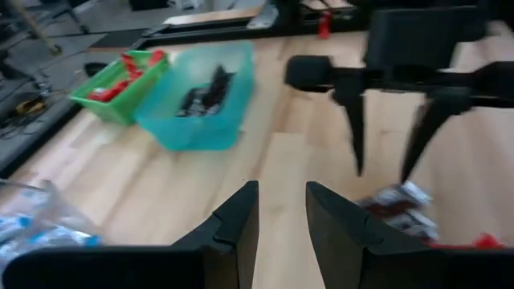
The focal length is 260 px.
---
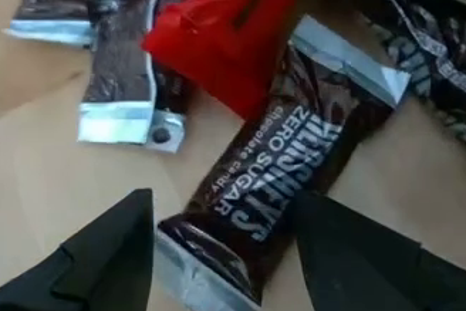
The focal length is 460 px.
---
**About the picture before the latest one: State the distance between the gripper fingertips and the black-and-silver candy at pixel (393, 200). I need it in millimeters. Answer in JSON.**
{"result_mm": 184}

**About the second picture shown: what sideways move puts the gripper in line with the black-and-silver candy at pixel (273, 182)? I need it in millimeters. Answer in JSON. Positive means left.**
{"left_mm": -11}

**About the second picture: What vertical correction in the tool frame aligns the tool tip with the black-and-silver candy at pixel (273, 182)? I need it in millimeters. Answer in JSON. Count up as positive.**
{"up_mm": 6}

